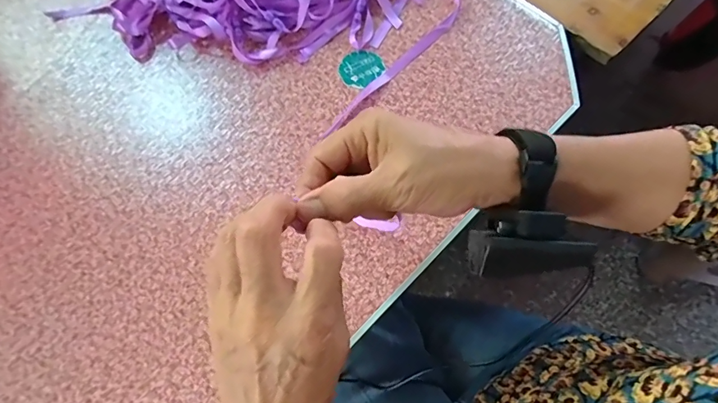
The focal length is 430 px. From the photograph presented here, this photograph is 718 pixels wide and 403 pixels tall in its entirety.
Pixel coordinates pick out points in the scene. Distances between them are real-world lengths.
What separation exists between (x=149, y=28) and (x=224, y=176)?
0.648ft

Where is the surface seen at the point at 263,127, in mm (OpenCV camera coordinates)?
(-93, -72, 414)

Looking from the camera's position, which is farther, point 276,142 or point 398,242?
point 276,142

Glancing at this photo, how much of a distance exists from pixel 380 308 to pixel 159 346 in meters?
0.182

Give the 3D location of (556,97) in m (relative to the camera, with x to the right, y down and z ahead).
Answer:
(0.190, -0.100, 0.411)

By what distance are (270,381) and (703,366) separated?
23.7cm

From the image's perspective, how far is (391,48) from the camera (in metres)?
0.441

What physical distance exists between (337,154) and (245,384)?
0.450 ft

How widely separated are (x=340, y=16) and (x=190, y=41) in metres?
0.160

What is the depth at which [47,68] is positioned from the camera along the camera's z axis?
44.9 cm

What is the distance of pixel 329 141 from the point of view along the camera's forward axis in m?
0.259

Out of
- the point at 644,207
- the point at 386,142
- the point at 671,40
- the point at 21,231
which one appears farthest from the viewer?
the point at 671,40

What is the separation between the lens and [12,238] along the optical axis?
38.2 centimetres

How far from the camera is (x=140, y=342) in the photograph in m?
0.348

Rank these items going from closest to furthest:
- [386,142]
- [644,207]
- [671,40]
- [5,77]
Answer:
1. [386,142]
2. [644,207]
3. [5,77]
4. [671,40]

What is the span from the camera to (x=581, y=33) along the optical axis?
0.436 m

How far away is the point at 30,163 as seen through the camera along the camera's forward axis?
0.407 meters

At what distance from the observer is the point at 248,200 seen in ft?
1.272

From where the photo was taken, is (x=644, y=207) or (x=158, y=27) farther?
(x=158, y=27)

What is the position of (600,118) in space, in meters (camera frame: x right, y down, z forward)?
(0.807, -0.277, 1.424)

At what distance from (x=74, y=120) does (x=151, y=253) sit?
0.172 m

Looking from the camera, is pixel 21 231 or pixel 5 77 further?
pixel 5 77

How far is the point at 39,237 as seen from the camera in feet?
1.256
